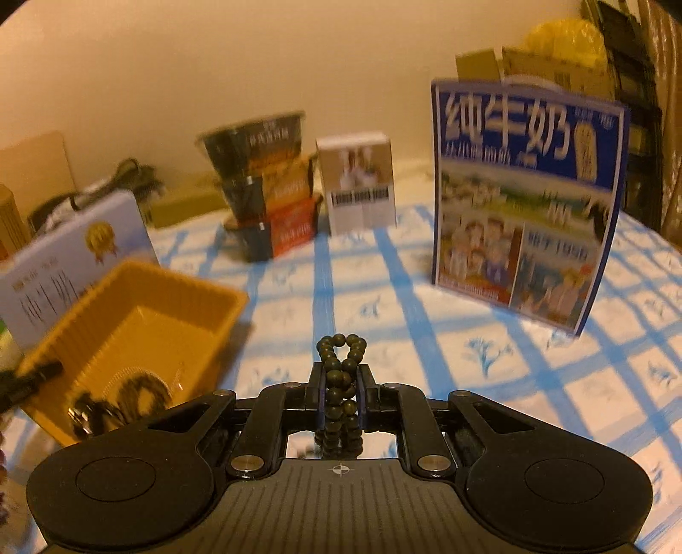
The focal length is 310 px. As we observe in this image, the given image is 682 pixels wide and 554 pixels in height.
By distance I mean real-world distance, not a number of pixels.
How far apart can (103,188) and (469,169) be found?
3.677ft

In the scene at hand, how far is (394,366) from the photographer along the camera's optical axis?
1.094 feet

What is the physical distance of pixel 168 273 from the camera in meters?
0.389

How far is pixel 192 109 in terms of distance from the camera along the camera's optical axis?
949 millimetres

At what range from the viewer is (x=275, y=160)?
0.515 meters

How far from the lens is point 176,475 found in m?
0.048

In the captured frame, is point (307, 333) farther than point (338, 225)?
No

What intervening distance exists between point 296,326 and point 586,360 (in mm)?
369

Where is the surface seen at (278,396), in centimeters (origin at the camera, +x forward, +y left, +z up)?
(8.7, 1.8, -2.9)

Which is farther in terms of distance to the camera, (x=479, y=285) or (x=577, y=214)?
(x=479, y=285)

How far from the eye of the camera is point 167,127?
97.0cm

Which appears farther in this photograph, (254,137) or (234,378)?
(254,137)

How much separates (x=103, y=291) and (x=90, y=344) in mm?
75

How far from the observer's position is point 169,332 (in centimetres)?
39.2

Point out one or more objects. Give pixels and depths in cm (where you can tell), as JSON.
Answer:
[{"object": "blue-checked cloth", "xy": [554, 375], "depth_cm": 28.2}, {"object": "tray", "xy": [171, 293], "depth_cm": 39.7}, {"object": "dark bead bracelet", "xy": [341, 375]}, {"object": "blue milk box", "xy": [524, 200], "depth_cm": 29.9}]

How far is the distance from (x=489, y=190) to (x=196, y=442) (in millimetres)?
366

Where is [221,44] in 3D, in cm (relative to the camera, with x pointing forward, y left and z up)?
(81.8, 42.5, 89.6)

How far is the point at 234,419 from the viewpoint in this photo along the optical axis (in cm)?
8.4
